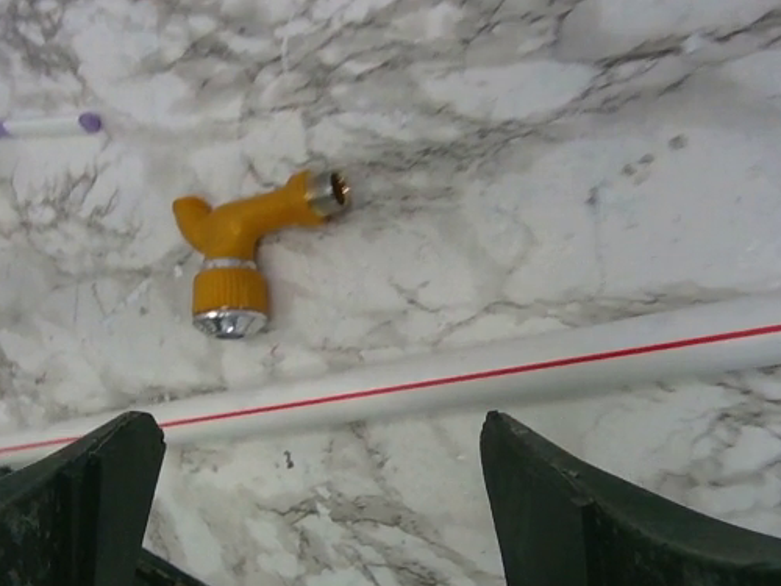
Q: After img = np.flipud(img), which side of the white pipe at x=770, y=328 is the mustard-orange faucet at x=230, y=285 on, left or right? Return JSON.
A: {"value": "left"}
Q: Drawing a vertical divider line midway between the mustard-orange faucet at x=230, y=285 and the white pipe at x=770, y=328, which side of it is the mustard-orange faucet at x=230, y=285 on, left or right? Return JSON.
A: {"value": "left"}
